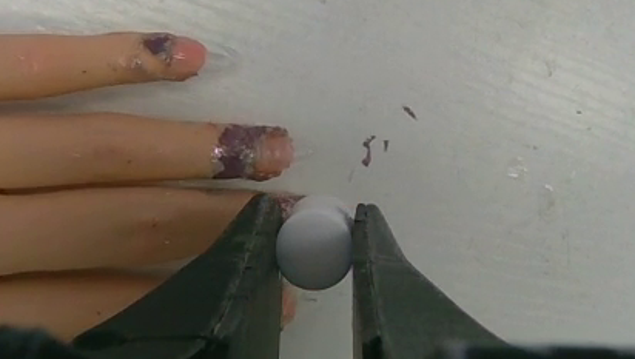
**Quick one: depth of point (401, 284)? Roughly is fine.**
96 millimetres

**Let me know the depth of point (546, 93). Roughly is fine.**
199 millimetres

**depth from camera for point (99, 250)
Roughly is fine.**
147 millimetres

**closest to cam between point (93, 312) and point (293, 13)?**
point (93, 312)

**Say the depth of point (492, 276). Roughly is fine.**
205 millimetres

